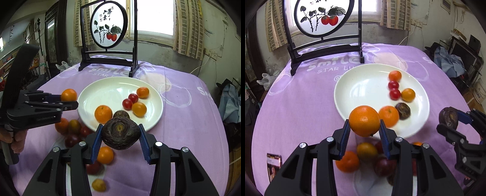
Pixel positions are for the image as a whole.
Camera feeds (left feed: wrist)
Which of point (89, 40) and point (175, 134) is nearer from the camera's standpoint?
point (175, 134)

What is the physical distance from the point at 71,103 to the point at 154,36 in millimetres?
1069

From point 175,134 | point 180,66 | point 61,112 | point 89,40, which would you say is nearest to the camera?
point 61,112

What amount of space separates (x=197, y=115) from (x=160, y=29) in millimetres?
1008

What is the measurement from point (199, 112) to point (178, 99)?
96mm

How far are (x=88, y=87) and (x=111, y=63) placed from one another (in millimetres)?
265

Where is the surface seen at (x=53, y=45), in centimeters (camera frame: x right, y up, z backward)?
(-114.8, 97.3, -103.4)

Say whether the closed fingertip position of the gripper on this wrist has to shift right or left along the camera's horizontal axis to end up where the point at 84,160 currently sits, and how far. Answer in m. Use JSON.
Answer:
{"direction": "left", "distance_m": 0.030}

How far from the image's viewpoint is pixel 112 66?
0.523 m

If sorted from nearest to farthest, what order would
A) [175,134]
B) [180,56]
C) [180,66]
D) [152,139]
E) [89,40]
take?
[152,139]
[175,134]
[180,56]
[180,66]
[89,40]

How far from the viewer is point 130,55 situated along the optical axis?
1038 millimetres

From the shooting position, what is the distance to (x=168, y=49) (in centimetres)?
79.3

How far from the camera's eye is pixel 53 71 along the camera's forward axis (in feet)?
4.577

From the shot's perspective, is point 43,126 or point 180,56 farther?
point 180,56

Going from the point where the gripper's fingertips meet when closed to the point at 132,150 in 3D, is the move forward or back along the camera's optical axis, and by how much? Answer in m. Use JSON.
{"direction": "forward", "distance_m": 0.054}

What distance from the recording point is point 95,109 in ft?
0.883

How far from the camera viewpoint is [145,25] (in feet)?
2.495

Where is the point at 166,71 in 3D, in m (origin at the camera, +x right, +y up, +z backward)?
(0.260, 0.178, -0.457)

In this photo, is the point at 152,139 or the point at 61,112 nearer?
the point at 152,139

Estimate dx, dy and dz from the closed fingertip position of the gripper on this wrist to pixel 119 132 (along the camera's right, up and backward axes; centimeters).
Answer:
(-0.2, 0.4, 3.1)

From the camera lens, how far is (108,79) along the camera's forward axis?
35.2cm

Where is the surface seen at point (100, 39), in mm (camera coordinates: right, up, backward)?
(-119, 370, -443)

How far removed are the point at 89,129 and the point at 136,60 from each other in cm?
41.6

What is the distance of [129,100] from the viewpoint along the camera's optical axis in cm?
26.0

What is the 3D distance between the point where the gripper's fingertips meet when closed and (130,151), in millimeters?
89

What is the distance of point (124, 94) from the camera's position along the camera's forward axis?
0.323 metres

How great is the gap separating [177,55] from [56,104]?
3.649 feet
